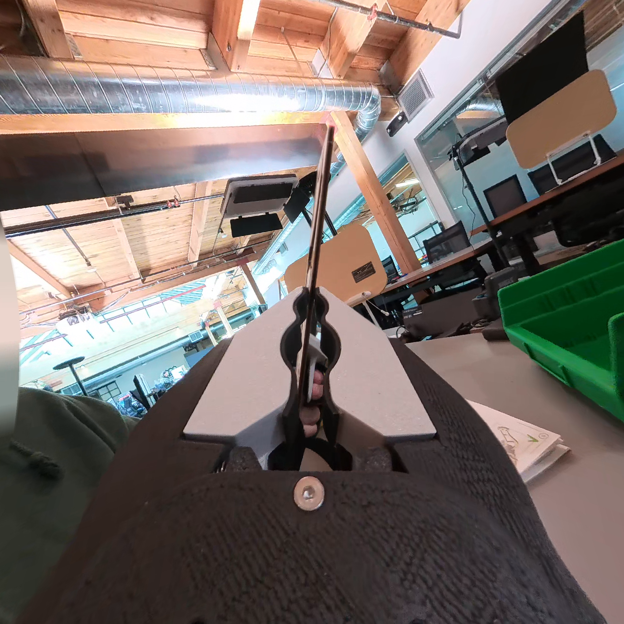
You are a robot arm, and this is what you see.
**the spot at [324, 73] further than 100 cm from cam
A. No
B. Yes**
B.

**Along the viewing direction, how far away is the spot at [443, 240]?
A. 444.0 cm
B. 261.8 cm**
B.

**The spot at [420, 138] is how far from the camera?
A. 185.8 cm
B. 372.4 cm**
B.

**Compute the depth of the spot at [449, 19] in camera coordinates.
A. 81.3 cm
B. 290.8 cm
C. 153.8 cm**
B.

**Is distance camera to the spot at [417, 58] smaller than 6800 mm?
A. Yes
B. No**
A.

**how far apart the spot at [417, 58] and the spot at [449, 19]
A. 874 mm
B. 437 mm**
B.

